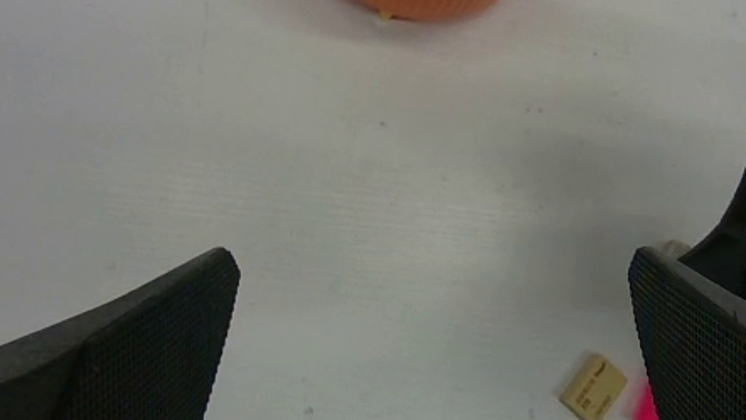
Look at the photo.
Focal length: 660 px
Is the gripper going to be short of the tan block located at 595,390 even after moving 0.1 metres in the direction it points?
no
